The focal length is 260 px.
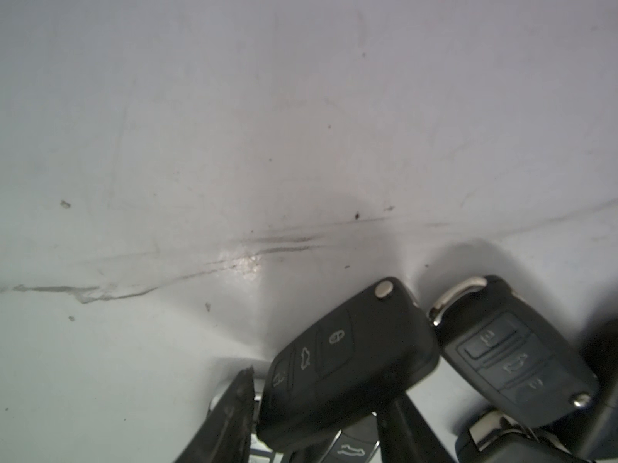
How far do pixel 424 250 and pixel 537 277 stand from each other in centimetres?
4.4

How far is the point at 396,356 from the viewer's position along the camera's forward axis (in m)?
0.071

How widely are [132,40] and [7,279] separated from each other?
0.096m

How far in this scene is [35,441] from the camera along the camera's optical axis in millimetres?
133

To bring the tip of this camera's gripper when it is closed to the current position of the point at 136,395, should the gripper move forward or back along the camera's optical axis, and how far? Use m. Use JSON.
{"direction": "forward", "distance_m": 0.025}

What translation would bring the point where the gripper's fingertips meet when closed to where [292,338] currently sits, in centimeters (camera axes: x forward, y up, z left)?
(1.1, 0.9, 0.5)

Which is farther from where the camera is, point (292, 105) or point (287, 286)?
point (287, 286)

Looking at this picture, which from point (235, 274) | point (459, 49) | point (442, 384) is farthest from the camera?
point (442, 384)

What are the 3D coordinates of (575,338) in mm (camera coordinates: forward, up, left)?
(108, -41, -109)

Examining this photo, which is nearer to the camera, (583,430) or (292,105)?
(292,105)

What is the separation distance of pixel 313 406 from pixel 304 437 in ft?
0.035

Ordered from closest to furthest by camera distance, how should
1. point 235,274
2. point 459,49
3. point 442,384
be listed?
point 459,49, point 235,274, point 442,384

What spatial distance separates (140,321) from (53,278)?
33 mm

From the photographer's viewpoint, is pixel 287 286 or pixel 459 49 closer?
pixel 459 49

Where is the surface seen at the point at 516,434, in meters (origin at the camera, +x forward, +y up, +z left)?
(0.112, -0.081, -0.088)

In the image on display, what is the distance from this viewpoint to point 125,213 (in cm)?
8.5

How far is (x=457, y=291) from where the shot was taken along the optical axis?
93 millimetres

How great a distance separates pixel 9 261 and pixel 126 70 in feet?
0.266

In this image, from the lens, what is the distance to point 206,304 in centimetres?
10.0

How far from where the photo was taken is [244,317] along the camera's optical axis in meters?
0.102

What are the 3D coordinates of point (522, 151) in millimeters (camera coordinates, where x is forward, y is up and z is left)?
(77, 22, -62)

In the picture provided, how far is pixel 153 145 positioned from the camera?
0.077 m

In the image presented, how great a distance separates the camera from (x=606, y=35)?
0.067 m

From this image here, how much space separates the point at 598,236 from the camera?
0.089 m

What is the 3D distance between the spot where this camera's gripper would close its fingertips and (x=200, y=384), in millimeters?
55

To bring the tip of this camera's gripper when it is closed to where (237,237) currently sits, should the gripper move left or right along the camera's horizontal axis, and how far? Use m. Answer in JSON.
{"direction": "left", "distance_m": 0.023}

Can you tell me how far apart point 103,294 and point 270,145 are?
84mm
